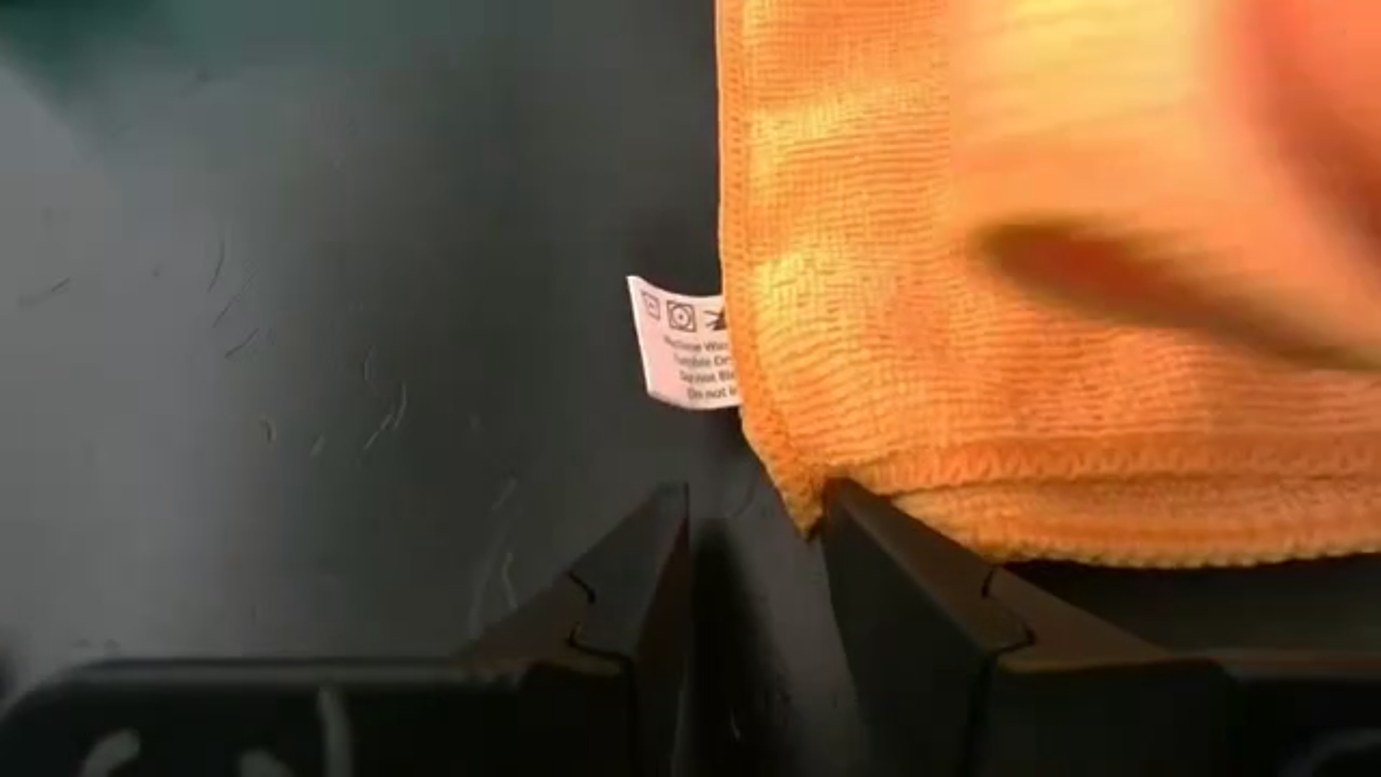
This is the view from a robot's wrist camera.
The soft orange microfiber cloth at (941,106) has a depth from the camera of 5.2 in.
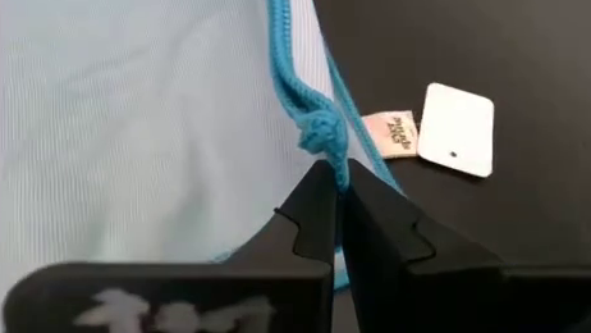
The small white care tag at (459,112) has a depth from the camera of 8.4 in.
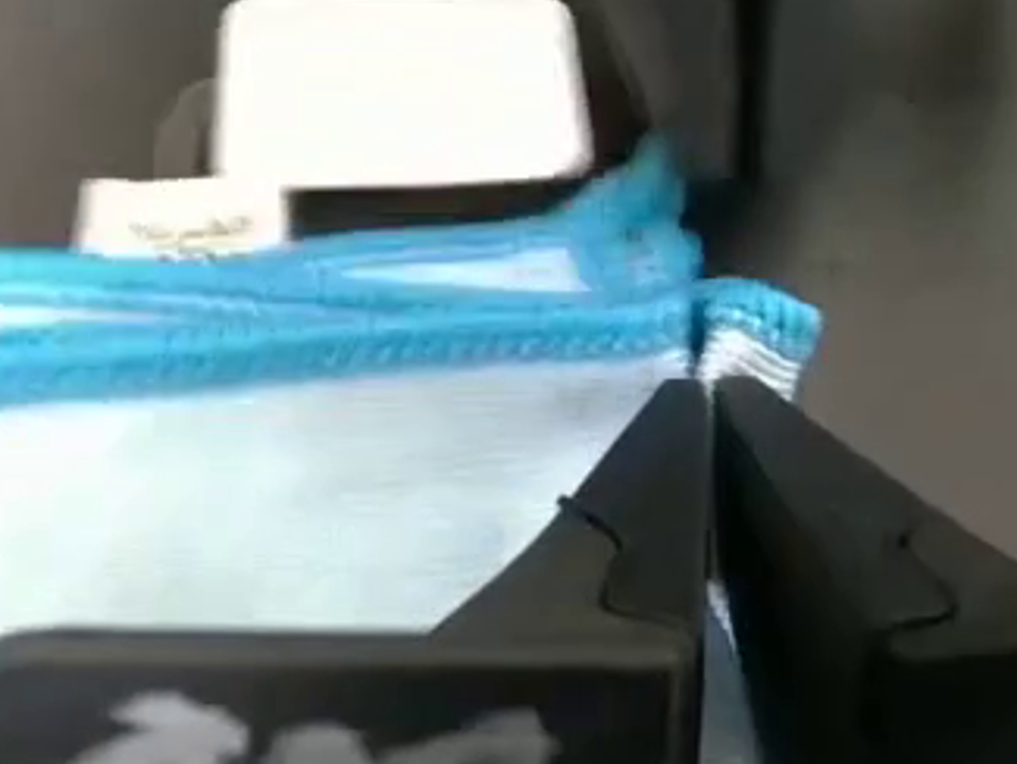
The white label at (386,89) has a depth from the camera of 6.1 in.
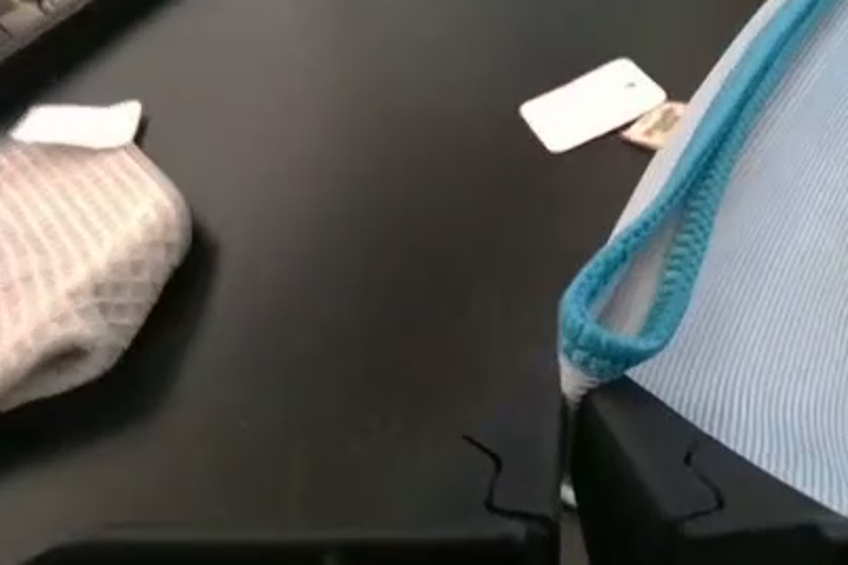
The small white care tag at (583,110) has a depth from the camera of 10.6 in.
